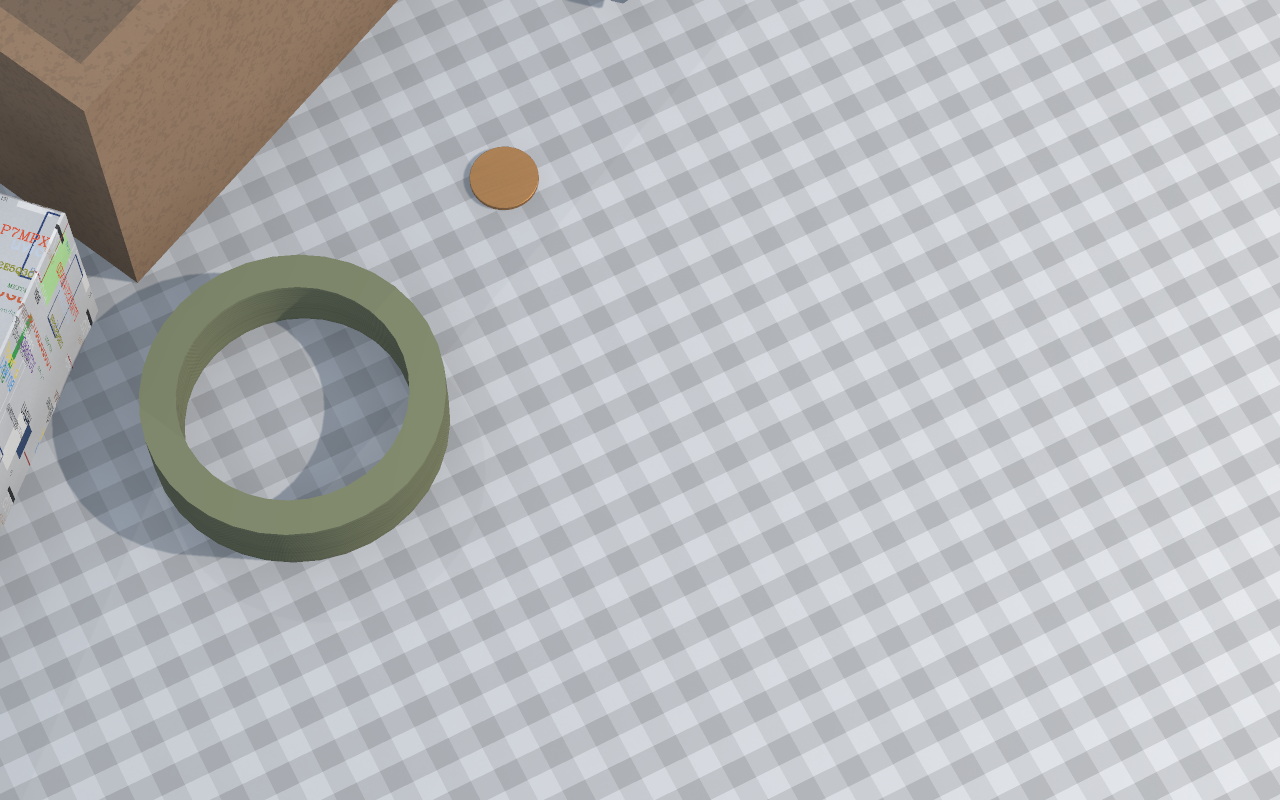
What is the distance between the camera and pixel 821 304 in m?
1.192

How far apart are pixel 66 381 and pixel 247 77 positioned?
11.8cm

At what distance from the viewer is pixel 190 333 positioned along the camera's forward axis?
116.3 cm

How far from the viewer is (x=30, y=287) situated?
1.116 meters

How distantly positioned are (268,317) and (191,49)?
105 millimetres

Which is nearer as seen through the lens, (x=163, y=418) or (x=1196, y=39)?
(x=163, y=418)

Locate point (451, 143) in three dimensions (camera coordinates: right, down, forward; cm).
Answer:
(-6.5, -8.8, 121.8)

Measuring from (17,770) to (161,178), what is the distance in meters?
0.198

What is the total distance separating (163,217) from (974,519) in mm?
287

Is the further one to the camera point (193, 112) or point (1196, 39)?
point (1196, 39)

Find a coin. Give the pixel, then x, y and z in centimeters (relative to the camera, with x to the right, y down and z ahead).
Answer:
[504, 178], at (-4.6, -7.5, 121.0)

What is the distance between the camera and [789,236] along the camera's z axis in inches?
47.35

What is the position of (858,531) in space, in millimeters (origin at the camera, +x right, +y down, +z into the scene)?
(71, 43, 1159)

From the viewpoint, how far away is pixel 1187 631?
1.144 m

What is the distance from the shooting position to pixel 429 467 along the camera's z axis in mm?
1154

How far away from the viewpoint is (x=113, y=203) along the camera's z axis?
114.5 centimetres

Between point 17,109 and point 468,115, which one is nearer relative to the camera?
point 17,109

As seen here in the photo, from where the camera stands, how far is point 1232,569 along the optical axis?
3.780 ft
